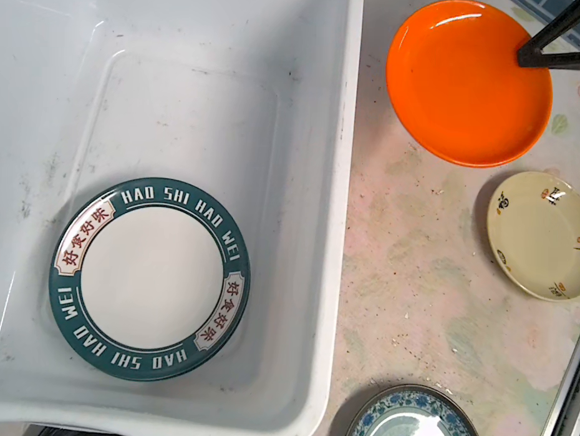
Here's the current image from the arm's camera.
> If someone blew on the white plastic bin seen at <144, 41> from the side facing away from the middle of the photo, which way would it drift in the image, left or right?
right
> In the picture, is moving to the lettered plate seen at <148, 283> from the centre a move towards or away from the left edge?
towards
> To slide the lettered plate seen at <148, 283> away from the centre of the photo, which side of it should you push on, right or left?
right
